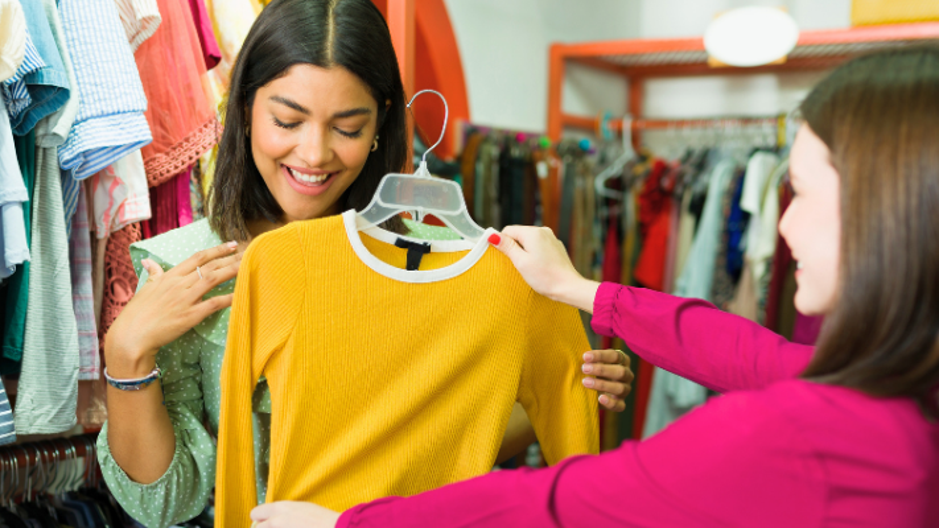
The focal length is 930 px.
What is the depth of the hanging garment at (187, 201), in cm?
195.4
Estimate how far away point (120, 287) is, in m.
1.884
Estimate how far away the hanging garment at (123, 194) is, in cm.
179.8
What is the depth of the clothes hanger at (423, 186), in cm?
137.0
